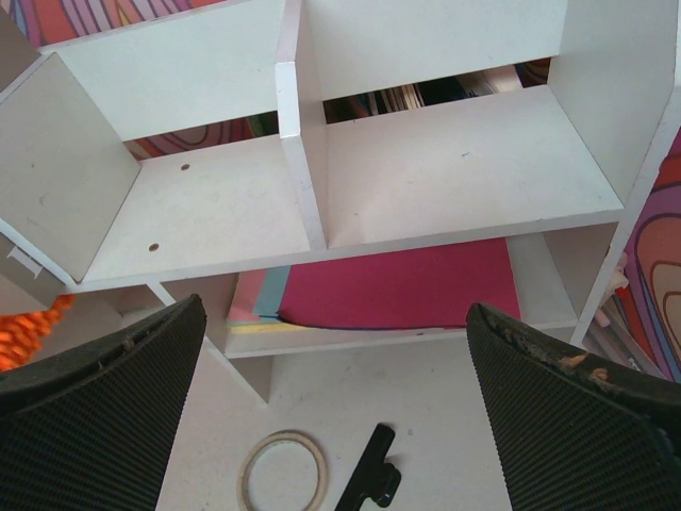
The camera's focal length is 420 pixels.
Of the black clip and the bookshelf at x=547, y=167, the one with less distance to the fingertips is the bookshelf.
